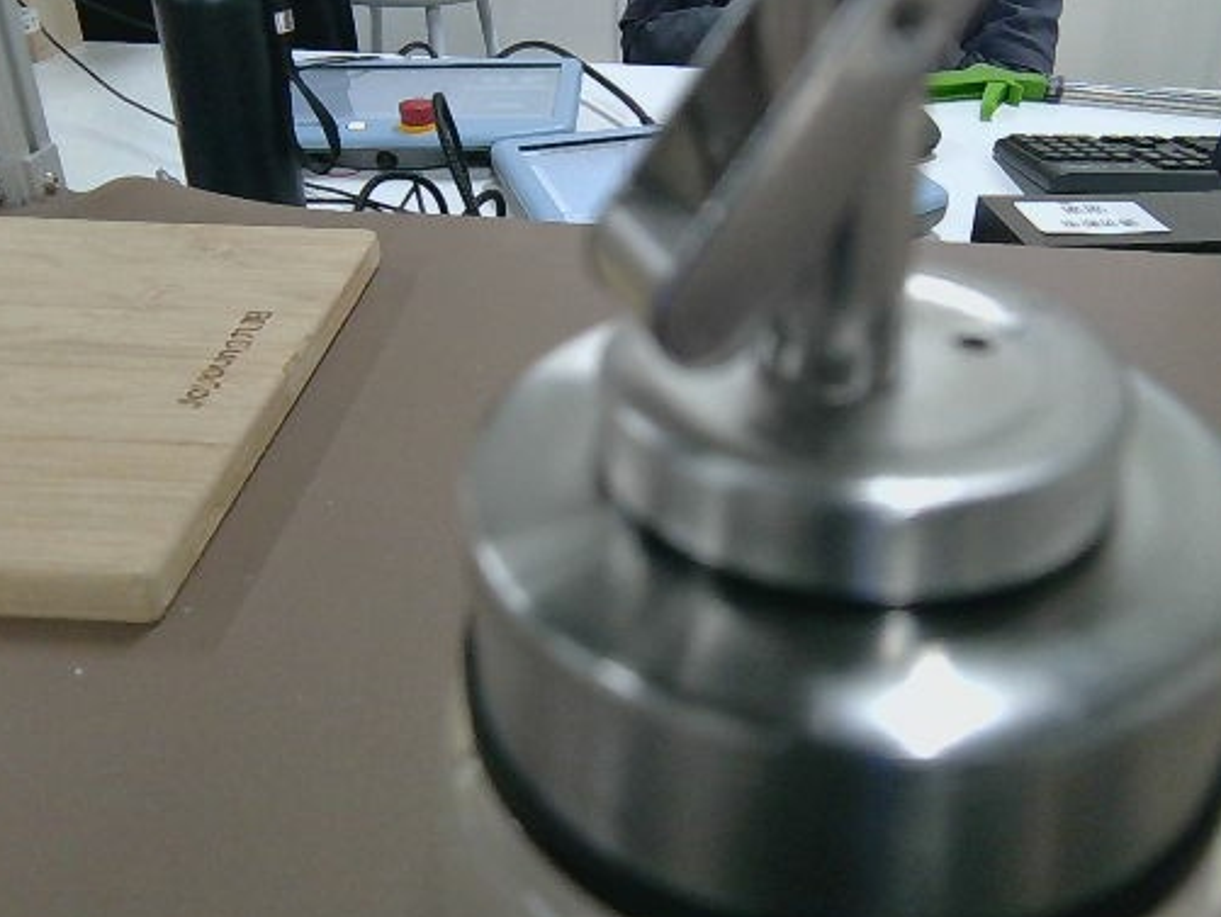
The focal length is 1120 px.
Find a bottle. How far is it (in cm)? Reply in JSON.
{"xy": [220, 6], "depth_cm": 65.0}
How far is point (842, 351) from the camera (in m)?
0.141
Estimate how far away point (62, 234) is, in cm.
49.1
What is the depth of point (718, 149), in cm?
13.9
